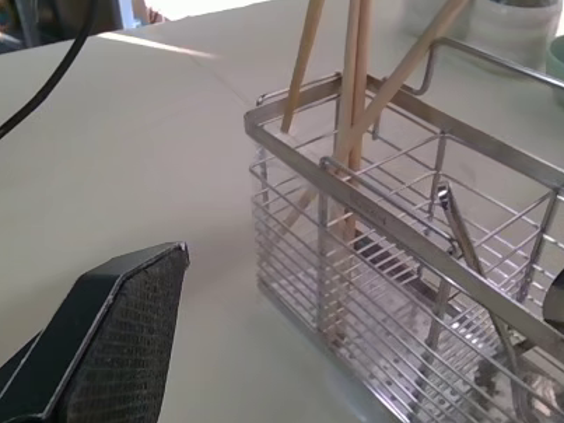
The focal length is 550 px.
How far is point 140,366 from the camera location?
7.9cm

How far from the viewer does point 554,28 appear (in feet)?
2.09

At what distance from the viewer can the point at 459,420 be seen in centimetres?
27.9

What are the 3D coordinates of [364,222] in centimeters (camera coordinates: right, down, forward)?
(3.4, 0.4, 22.8)

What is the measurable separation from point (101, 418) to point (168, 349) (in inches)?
1.05

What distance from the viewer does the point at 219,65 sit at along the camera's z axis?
657mm

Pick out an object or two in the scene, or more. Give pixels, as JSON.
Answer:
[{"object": "metal spoon", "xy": [561, 300]}]

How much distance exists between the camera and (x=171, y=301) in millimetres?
95

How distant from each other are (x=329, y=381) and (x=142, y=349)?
25.0 centimetres

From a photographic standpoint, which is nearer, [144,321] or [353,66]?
[144,321]

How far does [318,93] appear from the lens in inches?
11.71

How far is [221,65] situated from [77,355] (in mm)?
625

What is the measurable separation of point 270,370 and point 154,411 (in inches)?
9.64

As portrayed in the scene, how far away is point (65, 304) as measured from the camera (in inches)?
2.86

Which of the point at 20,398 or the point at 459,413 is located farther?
the point at 459,413

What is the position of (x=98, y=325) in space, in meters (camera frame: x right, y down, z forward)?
(-0.022, 0.014, 0.068)

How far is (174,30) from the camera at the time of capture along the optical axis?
75.4 cm
